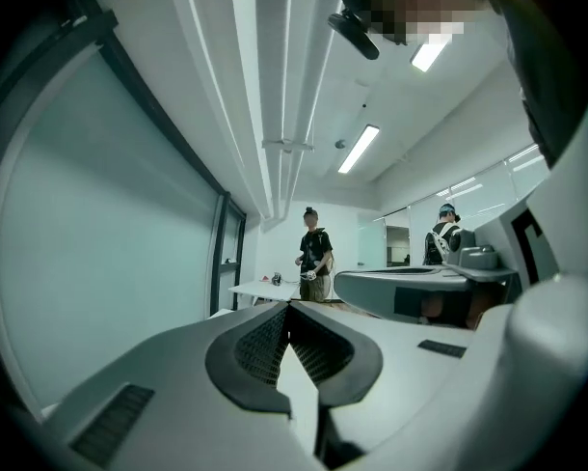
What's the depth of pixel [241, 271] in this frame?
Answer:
237.9 centimetres or so.
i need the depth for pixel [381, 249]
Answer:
The depth is 372.4 centimetres.
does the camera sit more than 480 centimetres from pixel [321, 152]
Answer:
Nope.
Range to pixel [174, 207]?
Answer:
I'd estimate 79.6 centimetres.
